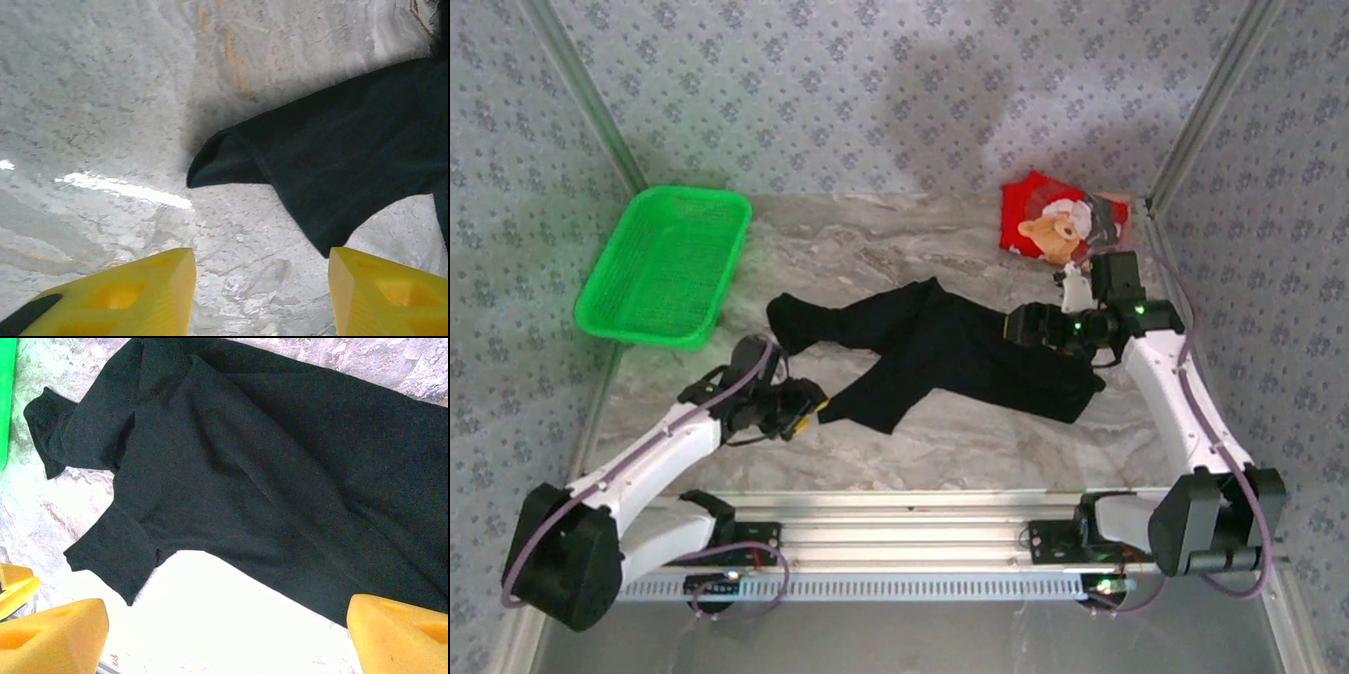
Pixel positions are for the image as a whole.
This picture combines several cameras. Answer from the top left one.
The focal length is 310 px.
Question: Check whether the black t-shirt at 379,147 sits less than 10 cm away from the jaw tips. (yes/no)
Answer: No.

